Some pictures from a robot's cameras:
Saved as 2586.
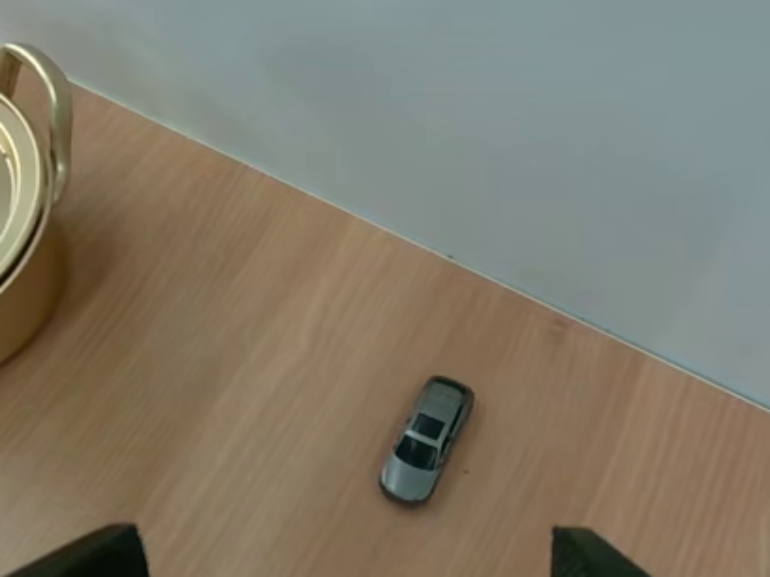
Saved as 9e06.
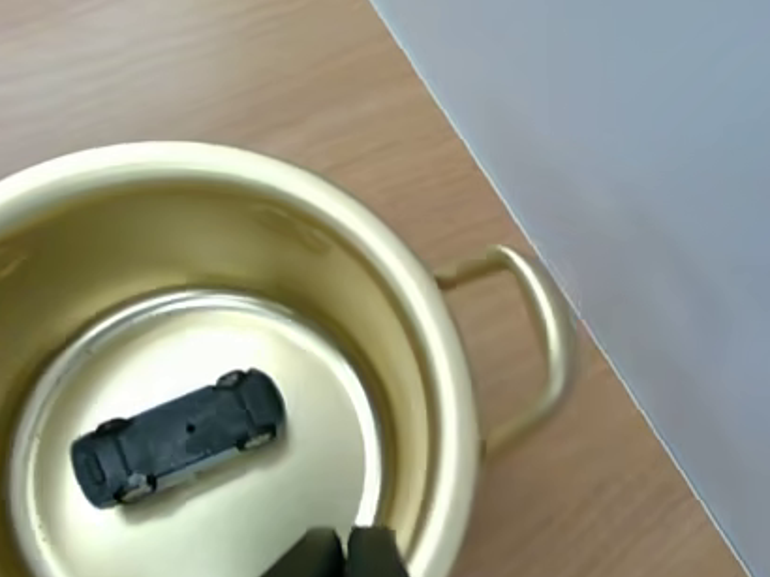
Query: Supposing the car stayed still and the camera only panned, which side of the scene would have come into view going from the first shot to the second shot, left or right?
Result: right
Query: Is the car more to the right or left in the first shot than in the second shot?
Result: right
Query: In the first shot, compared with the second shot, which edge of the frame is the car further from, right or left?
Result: left
